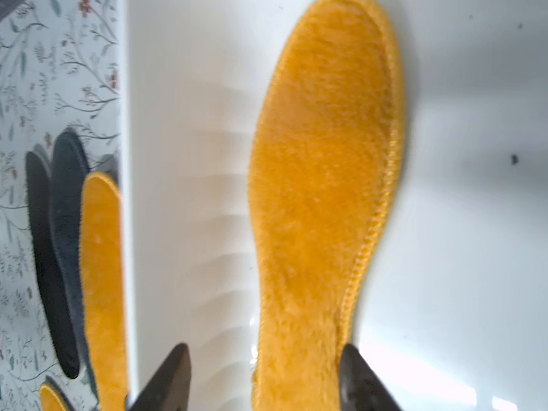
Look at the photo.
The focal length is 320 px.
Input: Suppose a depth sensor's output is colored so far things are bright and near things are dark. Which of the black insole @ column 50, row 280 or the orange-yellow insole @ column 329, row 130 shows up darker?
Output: the orange-yellow insole
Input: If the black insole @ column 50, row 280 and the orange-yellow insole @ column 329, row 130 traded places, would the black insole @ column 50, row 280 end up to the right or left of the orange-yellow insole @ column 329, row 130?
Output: right
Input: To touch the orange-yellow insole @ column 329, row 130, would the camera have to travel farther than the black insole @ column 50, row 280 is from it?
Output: no
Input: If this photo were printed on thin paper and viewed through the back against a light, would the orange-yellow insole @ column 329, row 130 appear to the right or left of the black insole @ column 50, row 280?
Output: left
